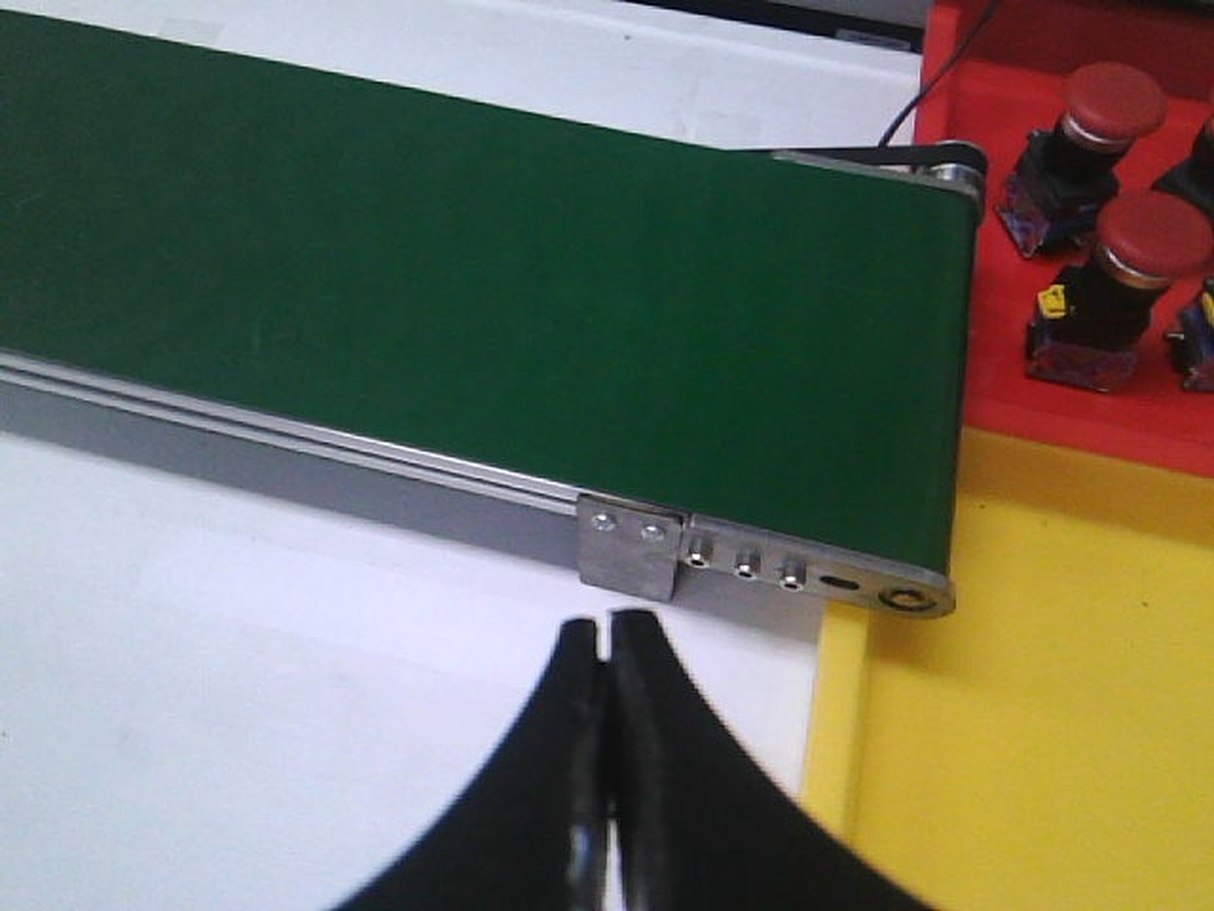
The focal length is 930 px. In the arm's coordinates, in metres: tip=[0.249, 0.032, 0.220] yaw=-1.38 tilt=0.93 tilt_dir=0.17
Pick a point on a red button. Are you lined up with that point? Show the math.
Red button: at (1114, 99)
Spot straight below the gripper: (609, 897)
Offset right in the picture: about 0.193 m
Offset up in the picture: about 0.262 m
Picture right, in the arm's axes = (cos(yaw), sin(yaw)) = (cos(-1.38), sin(-1.38)) = (0.190, -0.982)
Picture up, in the arm's axes = (-sin(yaw), cos(yaw)) = (0.982, 0.190)
Move = offset right * picture right + offset up * picture up = 0.193 * (0.190, -0.982) + 0.262 * (0.982, 0.190) = (0.294, -0.140) m
Target = tip + move = (0.249, 0.032) + (0.294, -0.140) = (0.543, -0.108) m
Distance to move = sqrt(0.294^2 + (-0.140)^2) = 0.326 m
Lined up (within 0.02 m)? 0.326 >= 0.02, so no
